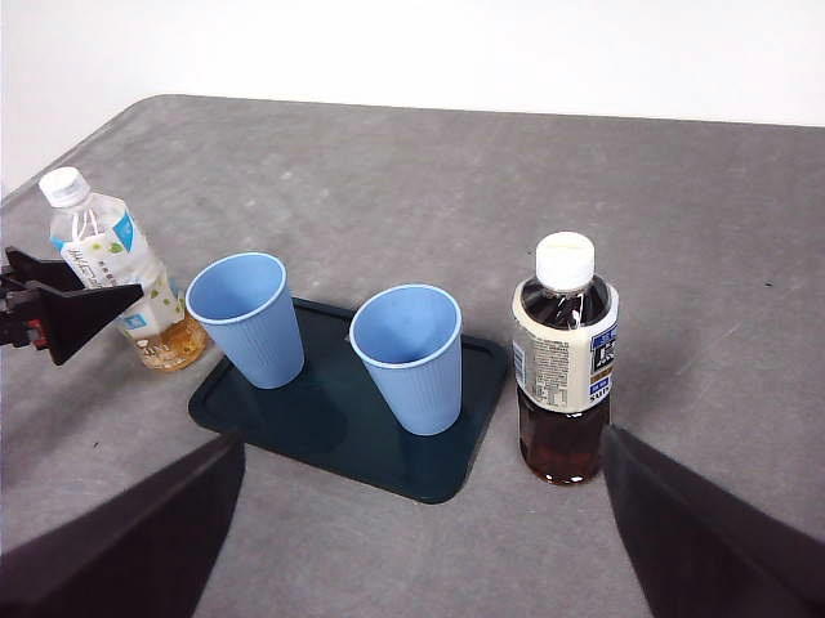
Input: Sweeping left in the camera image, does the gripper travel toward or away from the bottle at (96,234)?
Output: toward
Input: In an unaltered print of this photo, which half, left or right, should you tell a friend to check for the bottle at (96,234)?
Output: left
